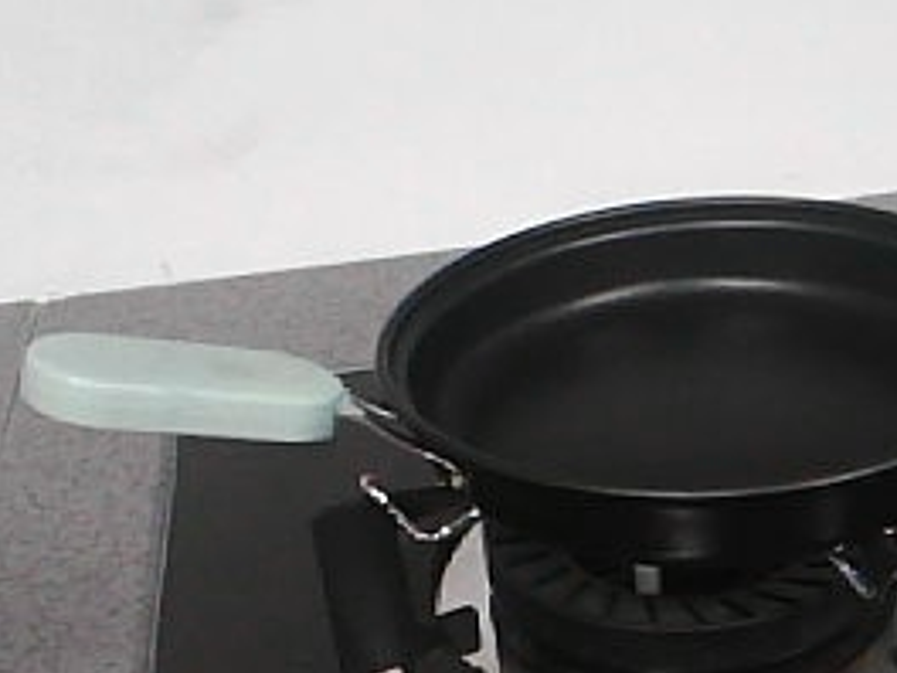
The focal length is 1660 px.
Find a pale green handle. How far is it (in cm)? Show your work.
Location: (178, 389)
Edges: (22, 375), (351, 404)
Span in the image = sqrt((351 - 22)**2 + (404 - 375)**2) = 330 px
Actual span ~ 6.5 cm
Depth = focal length * actual span / span in the image = 1660 * 6.5 / 330 = 32.7 cm
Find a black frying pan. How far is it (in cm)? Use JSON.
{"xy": [711, 385], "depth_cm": 44.7}
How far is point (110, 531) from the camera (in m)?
0.516
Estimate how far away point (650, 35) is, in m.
0.646
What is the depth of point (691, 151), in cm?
67.7
